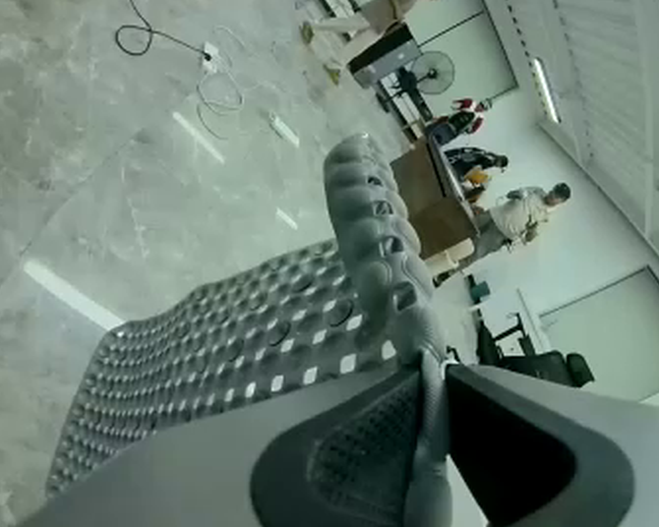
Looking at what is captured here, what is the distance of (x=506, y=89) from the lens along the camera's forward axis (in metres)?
4.404

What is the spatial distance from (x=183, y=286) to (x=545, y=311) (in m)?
3.920

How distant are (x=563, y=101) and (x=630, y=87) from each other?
179.5cm

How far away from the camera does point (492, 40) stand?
3.824 metres

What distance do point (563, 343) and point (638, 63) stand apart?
3289 millimetres

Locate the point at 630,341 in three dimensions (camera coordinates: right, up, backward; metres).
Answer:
(3.322, -1.058, -2.232)

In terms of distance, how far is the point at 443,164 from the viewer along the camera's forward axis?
1892 millimetres

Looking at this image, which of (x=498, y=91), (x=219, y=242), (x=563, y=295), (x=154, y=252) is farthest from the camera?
(x=498, y=91)

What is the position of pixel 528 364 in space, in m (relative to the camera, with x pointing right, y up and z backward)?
(1.542, -0.888, -1.997)

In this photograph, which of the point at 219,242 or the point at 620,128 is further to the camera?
the point at 620,128

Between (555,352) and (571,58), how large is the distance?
3.727 metres

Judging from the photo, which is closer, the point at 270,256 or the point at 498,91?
the point at 270,256

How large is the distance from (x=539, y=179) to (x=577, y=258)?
5.468ft

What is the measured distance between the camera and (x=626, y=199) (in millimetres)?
2685

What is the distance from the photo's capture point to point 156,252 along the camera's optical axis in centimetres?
97.6

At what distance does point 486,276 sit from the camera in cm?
398.3

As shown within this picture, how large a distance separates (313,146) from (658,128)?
306.5 centimetres

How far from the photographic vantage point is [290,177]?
1.712m

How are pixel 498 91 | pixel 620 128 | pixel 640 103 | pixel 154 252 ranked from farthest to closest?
1. pixel 498 91
2. pixel 620 128
3. pixel 640 103
4. pixel 154 252

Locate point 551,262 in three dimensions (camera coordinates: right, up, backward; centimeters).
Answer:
(302.7, -5.8, -332.5)

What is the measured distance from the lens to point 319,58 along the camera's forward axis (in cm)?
287.0

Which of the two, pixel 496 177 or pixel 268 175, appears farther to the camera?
pixel 496 177

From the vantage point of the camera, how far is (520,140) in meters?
4.610
